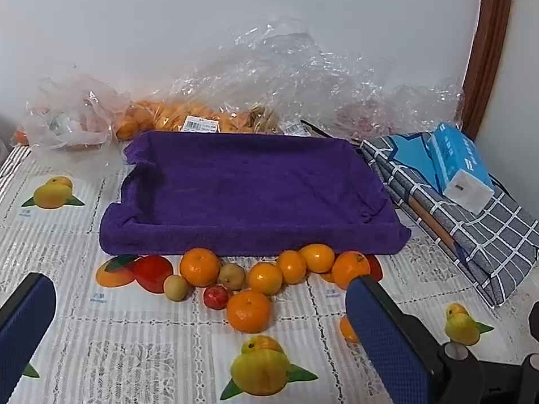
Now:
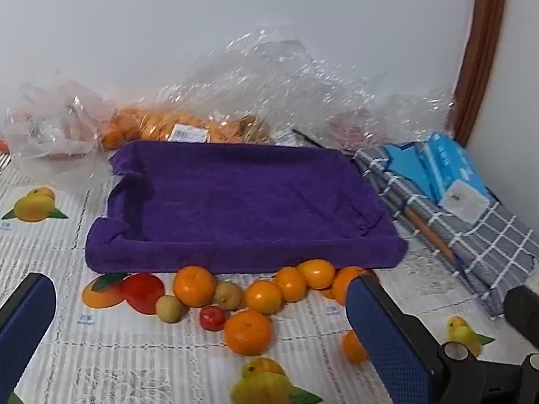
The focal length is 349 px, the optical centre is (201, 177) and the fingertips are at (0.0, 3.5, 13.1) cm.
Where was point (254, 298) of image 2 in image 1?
[256, 279]
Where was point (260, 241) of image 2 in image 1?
[266, 226]
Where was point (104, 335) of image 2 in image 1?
[114, 311]
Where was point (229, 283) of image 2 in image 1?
[233, 264]
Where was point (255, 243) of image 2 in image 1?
[261, 228]
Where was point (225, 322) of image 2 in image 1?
[227, 301]
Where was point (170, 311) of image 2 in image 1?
[177, 290]
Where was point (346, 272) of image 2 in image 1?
[346, 257]
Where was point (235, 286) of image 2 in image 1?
[239, 268]
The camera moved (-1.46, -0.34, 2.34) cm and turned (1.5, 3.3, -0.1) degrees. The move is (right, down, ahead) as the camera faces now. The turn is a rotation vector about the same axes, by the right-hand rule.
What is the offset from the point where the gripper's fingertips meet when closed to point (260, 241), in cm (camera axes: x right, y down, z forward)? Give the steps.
Match in image 1: (266, 226)
Lens distortion: too large to triangulate
Depth by eye ≈ 35.1 cm
Right of the camera ≈ 6.1 cm
Down from the camera ≈ 6.6 cm
Offset = (right, down, depth) - fingertips = (6.1, 6.6, 35.1) - (0.0, 3.5, 13.1) = (6.1, 3.1, 22.0) cm
Would the fingertips close on that exact spot? no
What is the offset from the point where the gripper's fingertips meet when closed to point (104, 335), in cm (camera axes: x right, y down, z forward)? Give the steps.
Match in image 1: (114, 311)
Lens distortion: too large to triangulate
Depth by eye ≈ 28.4 cm
Right of the camera ≈ -8.8 cm
Down from the camera ≈ 14.3 cm
Offset = (right, down, depth) - fingertips = (-8.8, 14.3, 28.4) - (0.0, 3.5, 13.1) = (-8.8, 10.8, 15.3) cm
Would the fingertips close on that exact spot? no
